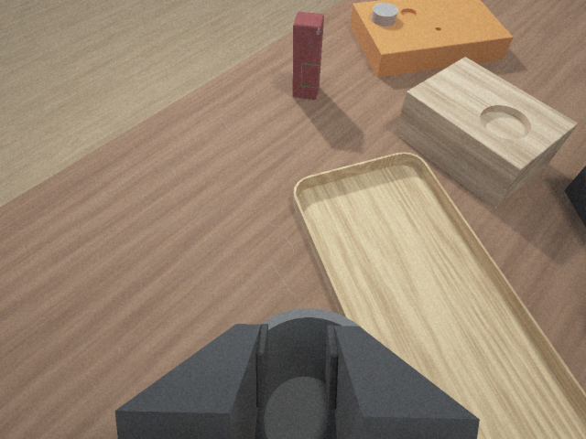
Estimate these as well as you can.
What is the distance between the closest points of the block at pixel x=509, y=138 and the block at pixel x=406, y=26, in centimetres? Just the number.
4

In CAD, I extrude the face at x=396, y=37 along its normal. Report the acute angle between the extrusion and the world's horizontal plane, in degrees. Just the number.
90

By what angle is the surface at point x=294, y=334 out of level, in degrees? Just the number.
87

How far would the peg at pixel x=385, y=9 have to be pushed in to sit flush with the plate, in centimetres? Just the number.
1

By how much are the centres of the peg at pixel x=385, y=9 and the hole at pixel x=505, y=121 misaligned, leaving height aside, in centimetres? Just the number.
17

